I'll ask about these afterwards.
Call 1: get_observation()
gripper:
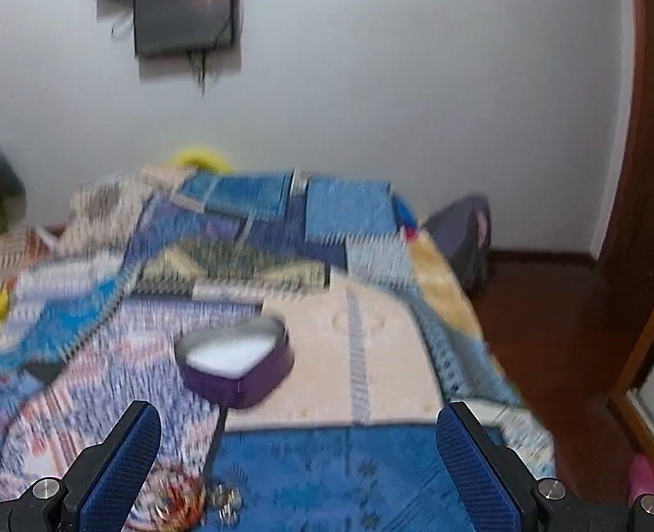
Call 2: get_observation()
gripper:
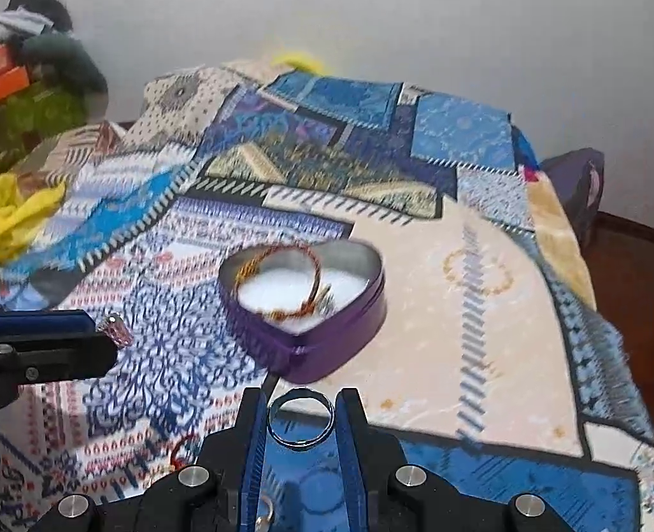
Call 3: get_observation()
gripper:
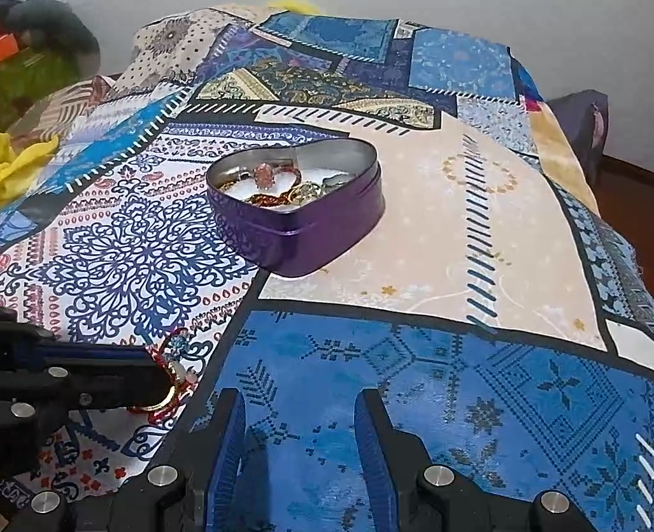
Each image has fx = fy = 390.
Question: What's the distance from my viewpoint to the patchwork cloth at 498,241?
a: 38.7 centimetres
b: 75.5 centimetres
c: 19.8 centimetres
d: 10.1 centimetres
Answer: c: 19.8 centimetres

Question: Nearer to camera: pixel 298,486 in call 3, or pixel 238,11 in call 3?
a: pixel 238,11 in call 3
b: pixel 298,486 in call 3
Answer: b: pixel 298,486 in call 3

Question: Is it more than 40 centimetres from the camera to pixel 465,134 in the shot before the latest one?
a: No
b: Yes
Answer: b: Yes

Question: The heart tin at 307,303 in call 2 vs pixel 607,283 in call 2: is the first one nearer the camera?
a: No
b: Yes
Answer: b: Yes

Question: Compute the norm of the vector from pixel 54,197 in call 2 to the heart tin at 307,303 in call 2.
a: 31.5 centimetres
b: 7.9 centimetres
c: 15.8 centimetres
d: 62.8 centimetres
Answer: d: 62.8 centimetres

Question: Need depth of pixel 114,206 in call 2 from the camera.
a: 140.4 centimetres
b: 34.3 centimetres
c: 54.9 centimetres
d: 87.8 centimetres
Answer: b: 34.3 centimetres

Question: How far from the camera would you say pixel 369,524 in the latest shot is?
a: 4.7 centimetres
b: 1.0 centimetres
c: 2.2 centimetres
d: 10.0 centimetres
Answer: d: 10.0 centimetres

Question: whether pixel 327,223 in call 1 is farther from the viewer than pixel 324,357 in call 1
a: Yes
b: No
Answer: a: Yes

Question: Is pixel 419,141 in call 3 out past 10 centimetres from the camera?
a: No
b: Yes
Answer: b: Yes

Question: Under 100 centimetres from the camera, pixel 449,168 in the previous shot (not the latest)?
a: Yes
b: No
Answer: a: Yes

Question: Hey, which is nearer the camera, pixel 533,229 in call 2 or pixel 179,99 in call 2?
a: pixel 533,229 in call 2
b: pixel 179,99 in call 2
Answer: a: pixel 533,229 in call 2

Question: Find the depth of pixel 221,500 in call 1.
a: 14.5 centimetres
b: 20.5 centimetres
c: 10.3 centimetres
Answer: b: 20.5 centimetres

